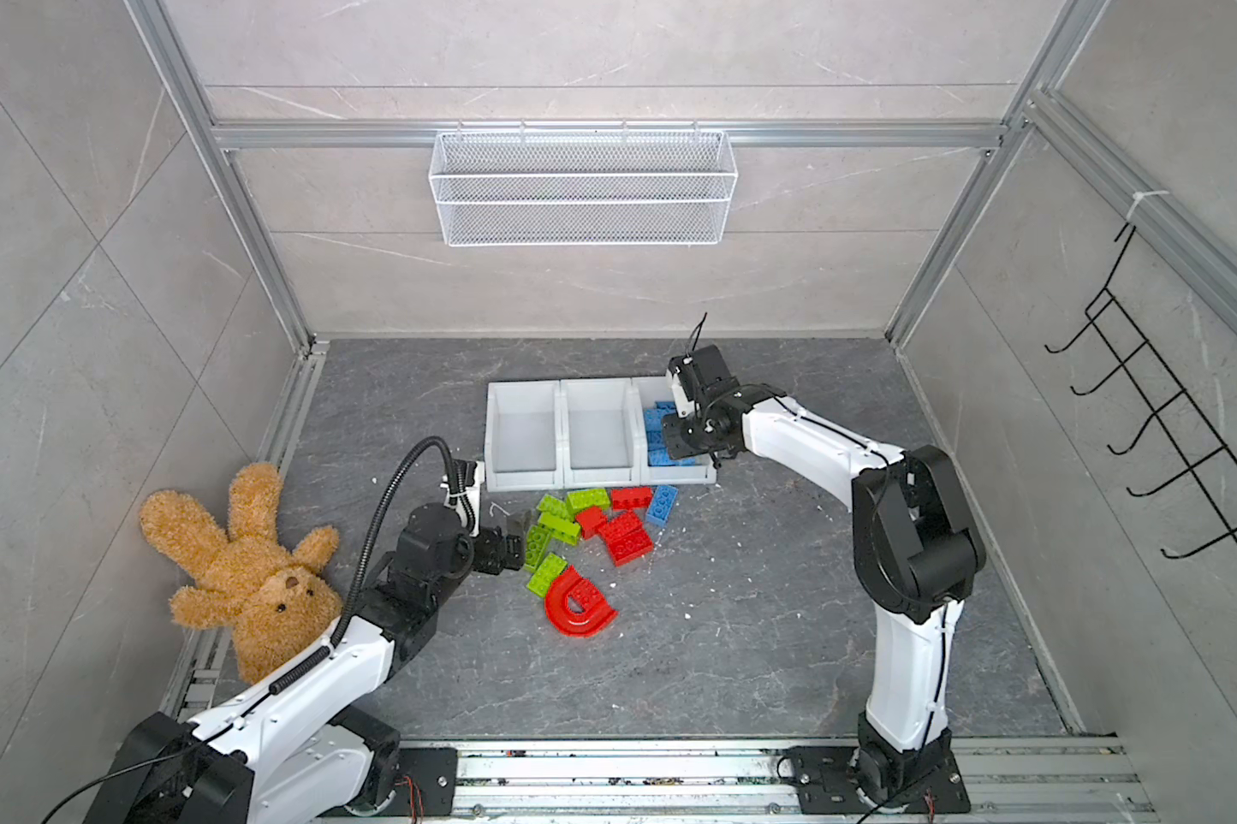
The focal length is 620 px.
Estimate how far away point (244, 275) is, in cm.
107.6
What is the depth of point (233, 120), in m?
0.930
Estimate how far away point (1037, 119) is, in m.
0.871
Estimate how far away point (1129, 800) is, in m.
0.743
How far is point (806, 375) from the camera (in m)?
1.181
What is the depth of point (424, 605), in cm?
65.3
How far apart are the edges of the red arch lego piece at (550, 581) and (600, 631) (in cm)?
9.7
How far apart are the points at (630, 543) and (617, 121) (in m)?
0.632
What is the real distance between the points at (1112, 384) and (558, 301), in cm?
83.2
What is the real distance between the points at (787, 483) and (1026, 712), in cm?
41.6
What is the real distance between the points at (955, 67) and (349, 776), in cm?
116.5
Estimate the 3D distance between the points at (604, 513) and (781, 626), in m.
0.296
